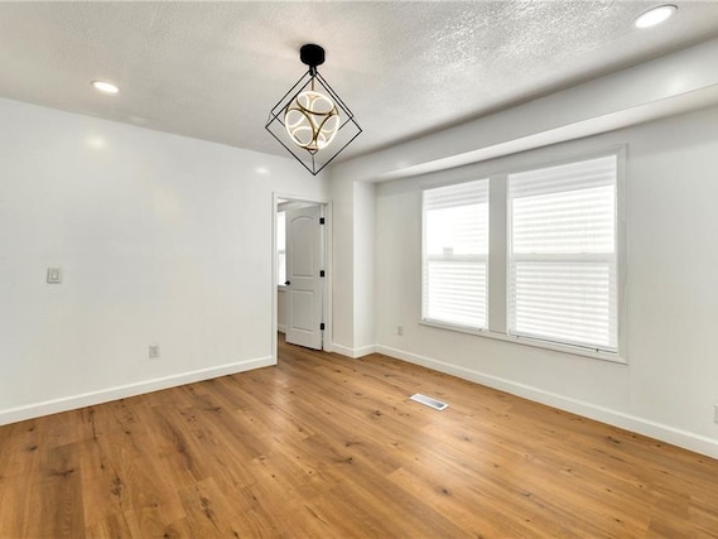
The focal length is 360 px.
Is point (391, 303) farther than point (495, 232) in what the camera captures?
Yes

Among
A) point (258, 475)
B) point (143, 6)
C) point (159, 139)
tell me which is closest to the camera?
point (143, 6)

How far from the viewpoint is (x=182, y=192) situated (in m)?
3.63

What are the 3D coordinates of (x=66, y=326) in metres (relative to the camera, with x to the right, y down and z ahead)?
(-2.48, 0.48, 3.02)

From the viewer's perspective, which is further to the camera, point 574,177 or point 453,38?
point 574,177

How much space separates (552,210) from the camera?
3.17 meters

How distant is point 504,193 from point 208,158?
303 cm

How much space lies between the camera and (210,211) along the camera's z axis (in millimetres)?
3816

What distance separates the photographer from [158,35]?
200 cm

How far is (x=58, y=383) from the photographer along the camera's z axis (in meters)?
2.99

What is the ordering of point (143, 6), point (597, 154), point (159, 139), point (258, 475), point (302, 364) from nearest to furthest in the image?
1. point (143, 6)
2. point (258, 475)
3. point (597, 154)
4. point (159, 139)
5. point (302, 364)

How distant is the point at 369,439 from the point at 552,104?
281 centimetres

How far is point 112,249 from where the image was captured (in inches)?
127

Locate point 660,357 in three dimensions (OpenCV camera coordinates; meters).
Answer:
(2.14, 0.63, 2.60)

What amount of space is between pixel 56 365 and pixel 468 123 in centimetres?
413

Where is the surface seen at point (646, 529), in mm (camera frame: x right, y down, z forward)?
(1368, 1238, 1746)

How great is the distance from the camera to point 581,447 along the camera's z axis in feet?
8.15

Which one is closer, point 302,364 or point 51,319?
point 51,319

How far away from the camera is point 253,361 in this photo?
415 cm

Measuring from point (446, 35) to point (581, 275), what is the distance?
2.14m

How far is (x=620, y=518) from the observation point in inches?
71.6

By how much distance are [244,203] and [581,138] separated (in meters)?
3.30

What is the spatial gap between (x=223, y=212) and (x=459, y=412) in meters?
3.07
